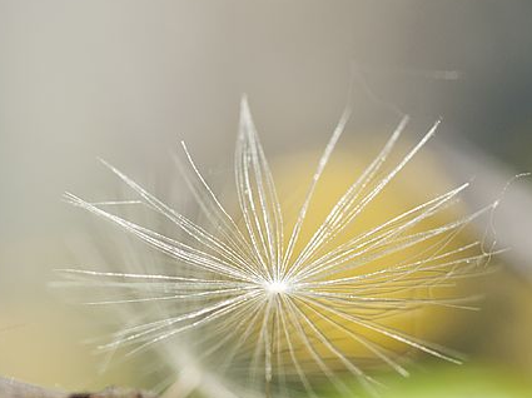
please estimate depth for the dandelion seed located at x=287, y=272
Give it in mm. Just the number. 51
